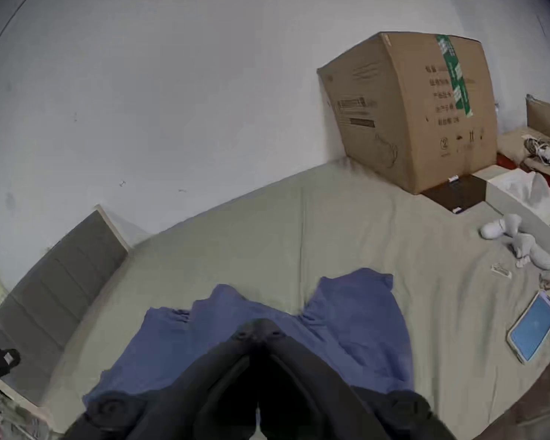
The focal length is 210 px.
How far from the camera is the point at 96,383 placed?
0.332 m

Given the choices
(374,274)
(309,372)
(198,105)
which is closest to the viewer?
(309,372)

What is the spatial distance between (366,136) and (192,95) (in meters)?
0.847

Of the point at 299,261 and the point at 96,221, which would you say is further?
the point at 96,221

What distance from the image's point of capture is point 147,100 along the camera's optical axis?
0.862m

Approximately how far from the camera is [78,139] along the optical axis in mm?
852

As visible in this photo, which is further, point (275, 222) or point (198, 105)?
point (198, 105)

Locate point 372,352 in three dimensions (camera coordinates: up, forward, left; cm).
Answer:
(-20.7, 27.3, -16.2)

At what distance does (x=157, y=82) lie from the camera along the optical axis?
0.832 meters

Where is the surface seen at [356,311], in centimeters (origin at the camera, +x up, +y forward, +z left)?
(-16.7, 35.2, -15.6)

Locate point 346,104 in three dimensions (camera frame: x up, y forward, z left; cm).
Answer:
(52.3, 84.5, -33.3)

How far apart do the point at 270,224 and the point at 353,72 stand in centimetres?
66.5

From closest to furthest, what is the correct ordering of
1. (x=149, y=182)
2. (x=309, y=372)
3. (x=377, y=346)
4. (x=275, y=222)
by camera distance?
1. (x=309, y=372)
2. (x=377, y=346)
3. (x=275, y=222)
4. (x=149, y=182)

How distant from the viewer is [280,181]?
1128 mm

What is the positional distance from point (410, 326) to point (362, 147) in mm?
807

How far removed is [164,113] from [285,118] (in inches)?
24.83

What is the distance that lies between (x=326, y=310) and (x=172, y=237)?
0.930 m

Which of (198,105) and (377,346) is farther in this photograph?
(198,105)

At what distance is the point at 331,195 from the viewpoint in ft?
2.606

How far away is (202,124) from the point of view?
97.9 cm

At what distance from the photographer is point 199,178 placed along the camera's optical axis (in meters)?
1.106

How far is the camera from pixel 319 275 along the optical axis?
47.9 centimetres

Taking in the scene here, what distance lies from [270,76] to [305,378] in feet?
3.778
